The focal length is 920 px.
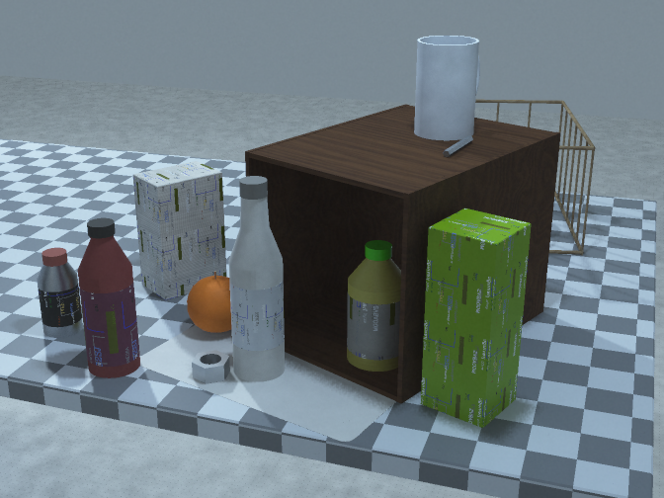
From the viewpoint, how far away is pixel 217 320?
1127 millimetres

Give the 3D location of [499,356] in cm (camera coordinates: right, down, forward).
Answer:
(17.1, 11.0, 95.5)

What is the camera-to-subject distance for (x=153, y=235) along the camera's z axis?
123.0cm

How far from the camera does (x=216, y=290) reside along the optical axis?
1.128 metres

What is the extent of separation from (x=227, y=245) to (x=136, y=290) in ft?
0.664

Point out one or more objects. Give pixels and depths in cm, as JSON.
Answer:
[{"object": "nut", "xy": [210, 367], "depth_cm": 103.9}, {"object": "bottle", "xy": [58, 295], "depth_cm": 112.6}]

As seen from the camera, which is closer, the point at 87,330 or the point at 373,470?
the point at 373,470

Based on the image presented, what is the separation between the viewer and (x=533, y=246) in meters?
1.152

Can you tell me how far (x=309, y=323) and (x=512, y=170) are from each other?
12.48 inches

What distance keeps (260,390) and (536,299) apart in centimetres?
39.1

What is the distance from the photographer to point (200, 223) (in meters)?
1.247

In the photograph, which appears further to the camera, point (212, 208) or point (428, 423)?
point (212, 208)

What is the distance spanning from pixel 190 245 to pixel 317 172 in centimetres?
31.9

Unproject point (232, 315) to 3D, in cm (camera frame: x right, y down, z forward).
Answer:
(-11.2, 7.5, 103.6)

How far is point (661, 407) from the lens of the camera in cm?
243.9

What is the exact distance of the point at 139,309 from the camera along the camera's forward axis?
4.011 feet

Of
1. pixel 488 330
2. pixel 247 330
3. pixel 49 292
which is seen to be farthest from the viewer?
pixel 49 292

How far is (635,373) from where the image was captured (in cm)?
107.6
